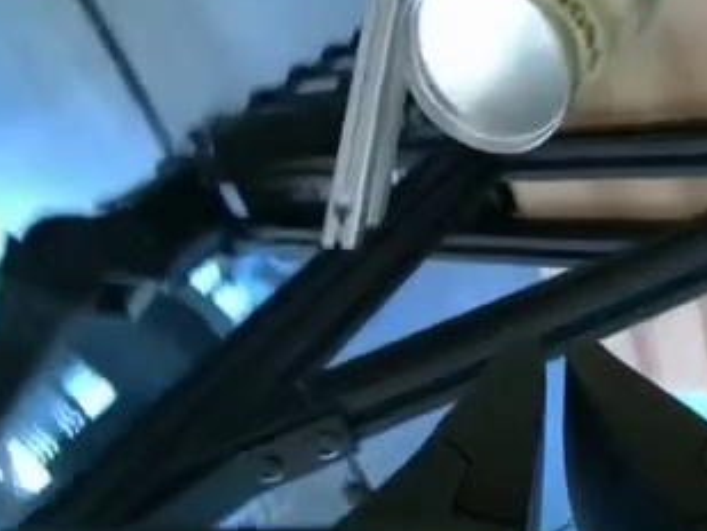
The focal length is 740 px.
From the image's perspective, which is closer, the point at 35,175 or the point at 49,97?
the point at 49,97

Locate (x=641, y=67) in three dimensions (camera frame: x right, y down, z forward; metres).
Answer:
(0.131, -0.090, 0.317)

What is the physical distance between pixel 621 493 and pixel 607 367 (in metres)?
0.017

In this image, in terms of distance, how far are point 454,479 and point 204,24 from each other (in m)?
1.788

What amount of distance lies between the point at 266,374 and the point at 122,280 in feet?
0.874

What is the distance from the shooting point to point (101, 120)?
7.440ft

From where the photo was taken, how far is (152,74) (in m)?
1.994

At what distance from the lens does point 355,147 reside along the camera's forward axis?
34.3cm

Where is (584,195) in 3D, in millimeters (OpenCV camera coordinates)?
(121, -36, 373)

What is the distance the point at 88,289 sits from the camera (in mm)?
507

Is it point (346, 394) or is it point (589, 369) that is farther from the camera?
point (346, 394)

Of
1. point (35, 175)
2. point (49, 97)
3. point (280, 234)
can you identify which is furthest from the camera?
point (35, 175)

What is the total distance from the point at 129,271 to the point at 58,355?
2.61 inches

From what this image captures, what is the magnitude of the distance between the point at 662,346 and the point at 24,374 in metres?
0.381

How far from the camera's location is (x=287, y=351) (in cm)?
29.4

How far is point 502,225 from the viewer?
412 millimetres

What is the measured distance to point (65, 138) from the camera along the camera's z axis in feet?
8.136

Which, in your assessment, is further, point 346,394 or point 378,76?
point 378,76

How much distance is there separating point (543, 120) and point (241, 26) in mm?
1501

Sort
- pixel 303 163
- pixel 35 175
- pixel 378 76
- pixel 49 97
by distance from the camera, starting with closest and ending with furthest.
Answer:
pixel 378 76, pixel 303 163, pixel 49 97, pixel 35 175

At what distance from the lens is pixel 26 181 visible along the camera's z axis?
9.400ft

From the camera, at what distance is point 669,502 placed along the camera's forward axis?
60mm

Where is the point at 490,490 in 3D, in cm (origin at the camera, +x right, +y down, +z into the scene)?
(1.1, 1.8, 6.0)
